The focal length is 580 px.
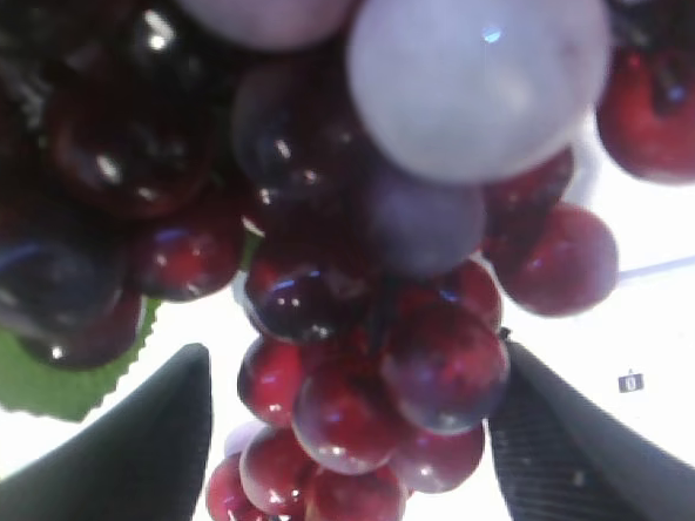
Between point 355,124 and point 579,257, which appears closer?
point 355,124

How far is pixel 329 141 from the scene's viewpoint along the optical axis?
2.61 inches

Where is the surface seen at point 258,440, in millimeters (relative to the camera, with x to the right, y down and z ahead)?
(-18, 37, 122)

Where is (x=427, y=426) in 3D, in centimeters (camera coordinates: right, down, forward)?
(1.1, 2.3, 8.3)

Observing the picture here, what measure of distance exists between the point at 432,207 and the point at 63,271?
0.144ft

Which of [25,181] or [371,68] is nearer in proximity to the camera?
[371,68]

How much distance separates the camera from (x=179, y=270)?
77 millimetres

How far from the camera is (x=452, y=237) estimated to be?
0.232 ft

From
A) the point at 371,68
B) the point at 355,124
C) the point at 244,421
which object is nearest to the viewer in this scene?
the point at 371,68

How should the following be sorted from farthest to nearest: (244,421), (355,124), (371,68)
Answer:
(244,421) > (355,124) > (371,68)

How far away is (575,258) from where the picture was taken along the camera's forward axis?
88 millimetres

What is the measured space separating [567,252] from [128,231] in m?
0.063

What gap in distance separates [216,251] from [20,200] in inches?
0.94

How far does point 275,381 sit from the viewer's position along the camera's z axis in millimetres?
105

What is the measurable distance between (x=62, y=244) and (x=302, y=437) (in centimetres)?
4.6

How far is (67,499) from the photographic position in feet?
0.225

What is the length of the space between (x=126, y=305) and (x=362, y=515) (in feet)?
0.182

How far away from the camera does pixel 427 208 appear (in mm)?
69

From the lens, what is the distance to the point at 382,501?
105mm

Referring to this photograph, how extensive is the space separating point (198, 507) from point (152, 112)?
0.476ft

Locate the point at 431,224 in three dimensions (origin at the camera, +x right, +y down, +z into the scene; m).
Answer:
(0.010, -0.004, 0.070)

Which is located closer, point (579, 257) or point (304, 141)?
point (304, 141)

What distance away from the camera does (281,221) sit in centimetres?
8.0
